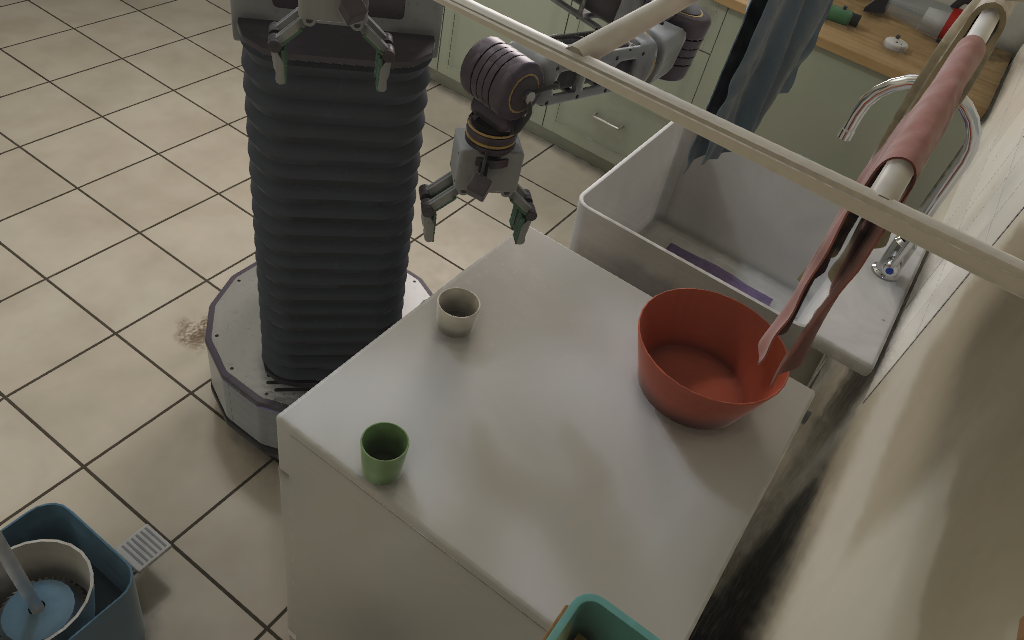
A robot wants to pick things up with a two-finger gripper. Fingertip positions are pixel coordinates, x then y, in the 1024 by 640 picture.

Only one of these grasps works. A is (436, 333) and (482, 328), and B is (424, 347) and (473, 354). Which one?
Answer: A

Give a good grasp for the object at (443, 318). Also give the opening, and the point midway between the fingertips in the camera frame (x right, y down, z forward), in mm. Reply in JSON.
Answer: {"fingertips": [[430, 325], [480, 331]], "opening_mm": 75, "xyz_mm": [-85, 13, 1137]}

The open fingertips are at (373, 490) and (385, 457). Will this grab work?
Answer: Yes

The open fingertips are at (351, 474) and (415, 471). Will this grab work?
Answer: Yes

